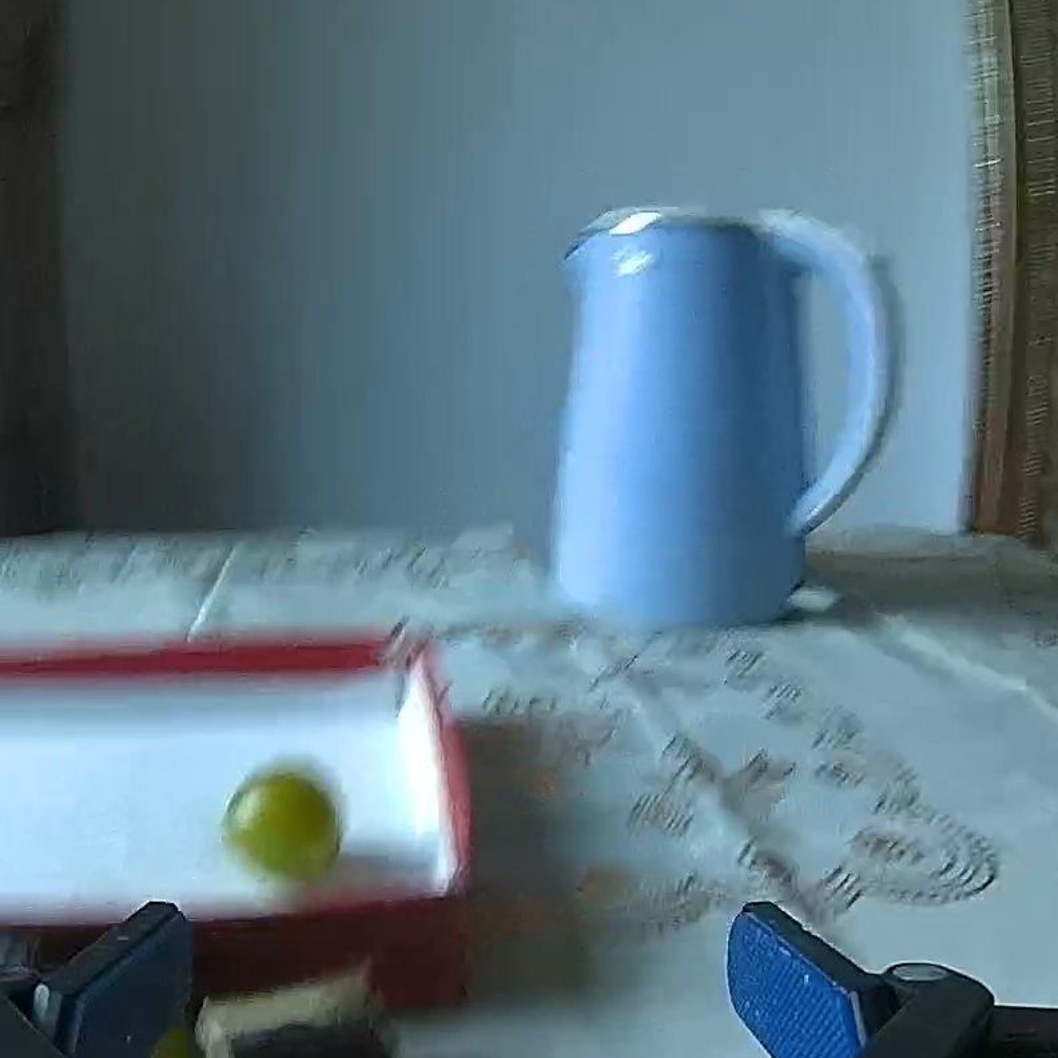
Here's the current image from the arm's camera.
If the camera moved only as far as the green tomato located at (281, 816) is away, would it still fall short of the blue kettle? yes
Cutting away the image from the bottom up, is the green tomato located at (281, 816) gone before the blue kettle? yes
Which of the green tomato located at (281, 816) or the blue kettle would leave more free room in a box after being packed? the green tomato
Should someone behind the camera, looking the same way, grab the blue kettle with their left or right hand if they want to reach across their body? left
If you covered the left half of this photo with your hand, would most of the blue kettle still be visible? yes
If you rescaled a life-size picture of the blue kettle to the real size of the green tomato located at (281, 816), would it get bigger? no
